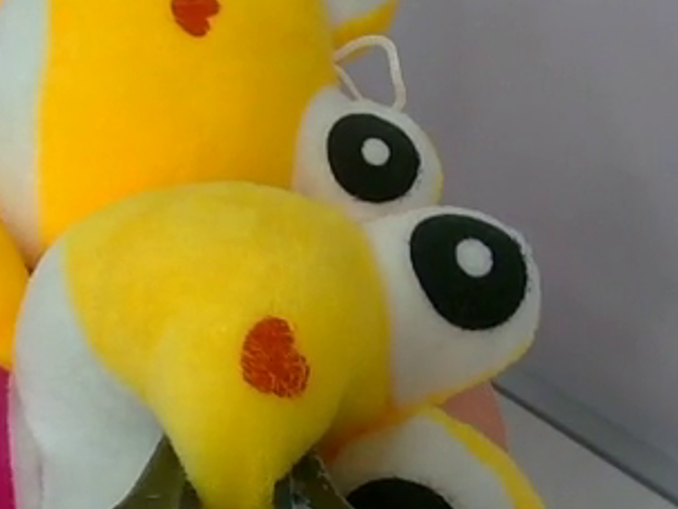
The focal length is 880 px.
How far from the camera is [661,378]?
515 mm

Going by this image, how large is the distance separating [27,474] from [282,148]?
91mm

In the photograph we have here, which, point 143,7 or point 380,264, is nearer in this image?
point 380,264

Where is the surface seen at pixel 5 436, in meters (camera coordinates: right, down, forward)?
(-0.062, 0.033, 0.155)

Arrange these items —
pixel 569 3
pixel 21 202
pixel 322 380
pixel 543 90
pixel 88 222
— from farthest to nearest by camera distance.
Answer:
pixel 543 90 > pixel 569 3 > pixel 21 202 > pixel 88 222 > pixel 322 380

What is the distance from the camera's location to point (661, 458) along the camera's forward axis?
559 mm

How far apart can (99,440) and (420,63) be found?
1.252 feet

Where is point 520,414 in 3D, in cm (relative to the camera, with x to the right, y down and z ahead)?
(12.3, 10.9, 60.1)

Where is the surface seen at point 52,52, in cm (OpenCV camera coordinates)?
(-6.4, -4.5, 19.3)

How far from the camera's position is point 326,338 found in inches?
5.04

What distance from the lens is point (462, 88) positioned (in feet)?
1.564

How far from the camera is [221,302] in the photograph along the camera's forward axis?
125mm

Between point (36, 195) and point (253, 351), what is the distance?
0.298 feet

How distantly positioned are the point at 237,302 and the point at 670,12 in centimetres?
29.0

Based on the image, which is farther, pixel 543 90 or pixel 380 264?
pixel 543 90

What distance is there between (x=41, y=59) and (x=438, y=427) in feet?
0.390

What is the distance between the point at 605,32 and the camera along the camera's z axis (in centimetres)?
38.7

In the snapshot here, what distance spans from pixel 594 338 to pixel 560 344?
0.036m

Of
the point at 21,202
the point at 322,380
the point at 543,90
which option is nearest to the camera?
the point at 322,380

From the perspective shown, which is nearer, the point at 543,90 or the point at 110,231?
the point at 110,231

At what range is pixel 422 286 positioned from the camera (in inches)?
5.85

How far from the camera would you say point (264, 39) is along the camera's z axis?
20.1 cm

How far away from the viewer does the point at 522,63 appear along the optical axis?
1.421 feet
